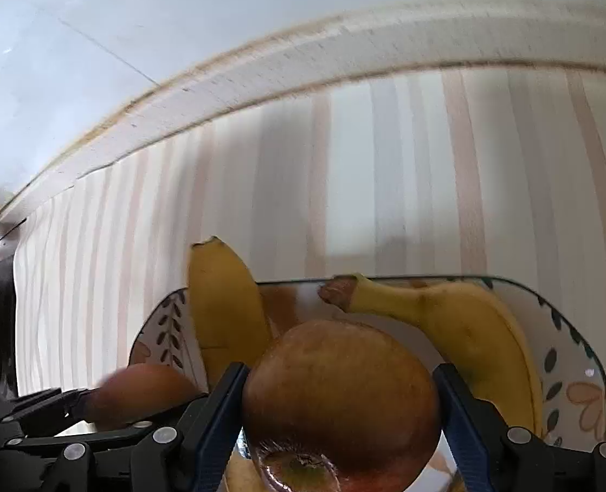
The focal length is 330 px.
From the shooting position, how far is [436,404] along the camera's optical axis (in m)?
0.086

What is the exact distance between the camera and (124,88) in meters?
0.218

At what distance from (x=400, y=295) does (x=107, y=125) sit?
0.282 metres

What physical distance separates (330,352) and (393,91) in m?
0.166

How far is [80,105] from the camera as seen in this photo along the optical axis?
0.225m

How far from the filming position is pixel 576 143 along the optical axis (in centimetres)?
13.5

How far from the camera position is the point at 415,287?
0.123 meters

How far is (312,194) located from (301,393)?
0.130 metres

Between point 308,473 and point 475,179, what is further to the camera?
point 475,179

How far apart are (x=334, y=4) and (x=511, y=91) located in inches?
4.47

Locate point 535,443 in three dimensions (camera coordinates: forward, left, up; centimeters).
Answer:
(5.6, -5.6, -4.7)

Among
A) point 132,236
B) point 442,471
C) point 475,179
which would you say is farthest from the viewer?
point 132,236

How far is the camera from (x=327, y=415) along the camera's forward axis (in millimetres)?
79

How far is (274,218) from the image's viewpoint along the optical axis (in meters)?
0.201

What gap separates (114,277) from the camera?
25.9 cm

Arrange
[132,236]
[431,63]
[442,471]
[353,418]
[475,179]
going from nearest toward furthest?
[353,418]
[442,471]
[475,179]
[431,63]
[132,236]

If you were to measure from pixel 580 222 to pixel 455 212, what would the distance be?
0.069 m

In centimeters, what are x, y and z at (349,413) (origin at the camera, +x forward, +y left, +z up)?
(7.8, -1.1, -4.3)

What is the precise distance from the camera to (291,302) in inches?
6.15

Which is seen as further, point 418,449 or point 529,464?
point 418,449

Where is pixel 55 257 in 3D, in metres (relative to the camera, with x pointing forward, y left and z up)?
(0.326, 0.301, -0.003)

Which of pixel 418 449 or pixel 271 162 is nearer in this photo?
pixel 418 449

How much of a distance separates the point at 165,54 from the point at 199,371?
208 millimetres
